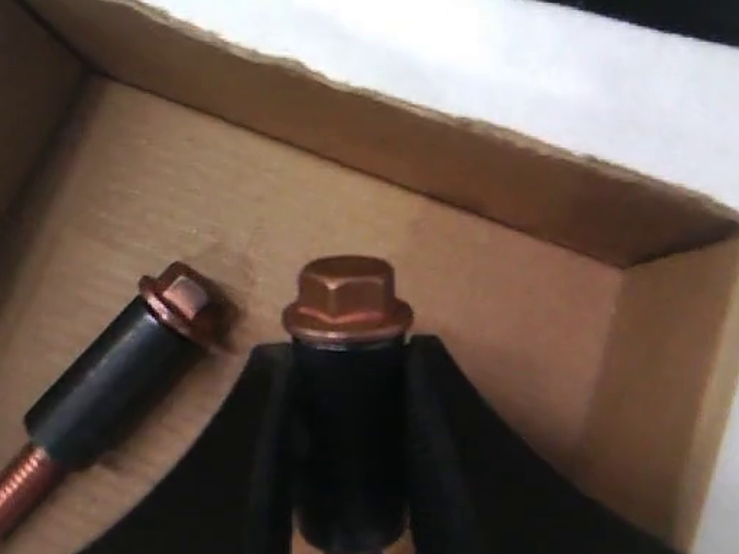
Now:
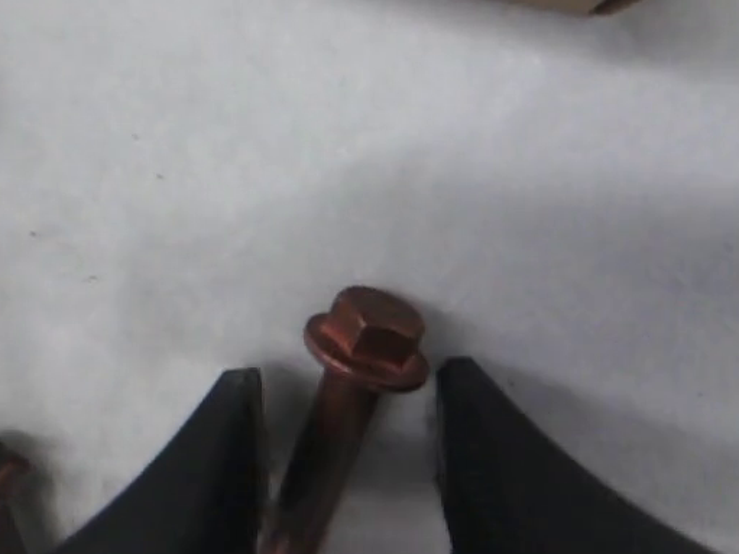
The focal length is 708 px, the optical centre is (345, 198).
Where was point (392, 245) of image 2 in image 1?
out of view
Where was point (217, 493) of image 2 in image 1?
on the gripper
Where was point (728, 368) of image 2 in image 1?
out of view
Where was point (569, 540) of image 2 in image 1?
on the gripper
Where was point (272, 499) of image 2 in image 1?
on the gripper
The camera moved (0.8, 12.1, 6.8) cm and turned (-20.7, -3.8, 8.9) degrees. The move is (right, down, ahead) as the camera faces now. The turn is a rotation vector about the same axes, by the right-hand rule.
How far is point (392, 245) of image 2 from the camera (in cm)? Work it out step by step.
Match in image 1: out of view, so can't triangulate
Depth by eye: about 11.1 cm
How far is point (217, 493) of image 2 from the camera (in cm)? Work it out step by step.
Match in image 1: it moves with the camera, so can't triangulate
Depth by eye: about 8.2 cm
